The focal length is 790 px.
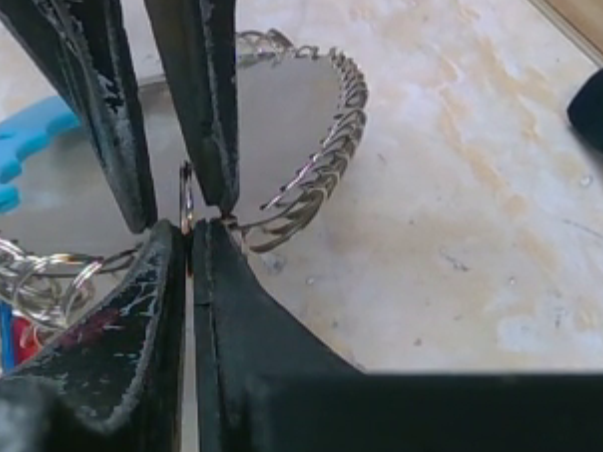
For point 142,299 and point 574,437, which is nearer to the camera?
point 574,437

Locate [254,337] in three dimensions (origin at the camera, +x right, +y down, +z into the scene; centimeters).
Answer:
(-0.6, 1.3, 9.3)

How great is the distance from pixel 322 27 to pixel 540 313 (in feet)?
0.460

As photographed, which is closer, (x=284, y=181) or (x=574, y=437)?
(x=574, y=437)

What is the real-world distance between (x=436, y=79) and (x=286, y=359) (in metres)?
0.257

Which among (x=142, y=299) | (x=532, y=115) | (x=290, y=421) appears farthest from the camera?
(x=532, y=115)

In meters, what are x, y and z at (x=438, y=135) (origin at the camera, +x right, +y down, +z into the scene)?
(0.053, -0.036, 0.311)

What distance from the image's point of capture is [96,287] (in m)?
0.157

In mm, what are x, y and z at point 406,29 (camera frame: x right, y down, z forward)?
(45, -84, 333)

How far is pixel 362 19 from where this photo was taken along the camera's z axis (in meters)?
0.331

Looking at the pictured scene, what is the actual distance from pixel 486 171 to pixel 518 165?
0.045 ft

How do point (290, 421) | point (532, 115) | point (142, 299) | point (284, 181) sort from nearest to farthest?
point (290, 421)
point (142, 299)
point (284, 181)
point (532, 115)

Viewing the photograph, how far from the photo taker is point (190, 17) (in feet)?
0.456

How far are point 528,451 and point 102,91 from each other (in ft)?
0.377

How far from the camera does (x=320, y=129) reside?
7.71 inches

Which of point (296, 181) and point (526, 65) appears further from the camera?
point (526, 65)

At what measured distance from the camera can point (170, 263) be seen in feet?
0.420

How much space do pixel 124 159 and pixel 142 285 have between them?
3.6cm

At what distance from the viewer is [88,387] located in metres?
0.078

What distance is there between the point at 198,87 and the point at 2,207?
0.070 metres

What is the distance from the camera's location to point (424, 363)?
0.268 meters

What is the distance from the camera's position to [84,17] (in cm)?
13.0

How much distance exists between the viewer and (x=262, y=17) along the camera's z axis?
1.054 feet
